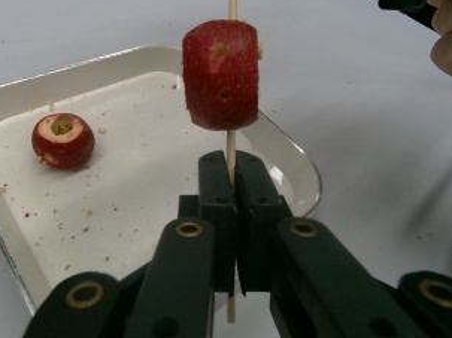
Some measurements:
is a 1.8 cm opening between the fingers wide enough for the cored red fruit at <63, 139>? Reply YES or NO. Answer: NO.
is the white tray at <78, 221> down or up from the cored red fruit at <63, 139> in the photo? one word answer Answer: Down.
hey, quick one: which side does the white tray at <78, 221> need to scoot toward to be centred horizontally in the picture? Answer: Right.
